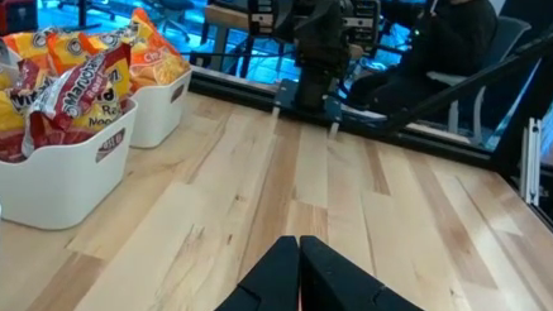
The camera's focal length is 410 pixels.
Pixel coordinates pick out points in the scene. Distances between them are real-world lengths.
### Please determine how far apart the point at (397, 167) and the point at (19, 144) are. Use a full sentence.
distance from the point at (397, 167) to the point at (19, 144) is roughly 569 millimeters

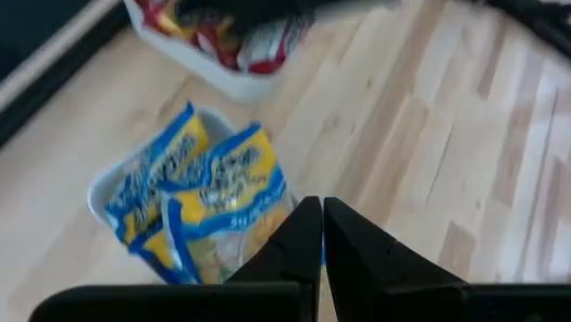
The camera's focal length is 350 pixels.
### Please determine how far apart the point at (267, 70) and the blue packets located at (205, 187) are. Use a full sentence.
distance from the point at (267, 70) to the blue packets located at (205, 187) is roughly 151 millimeters

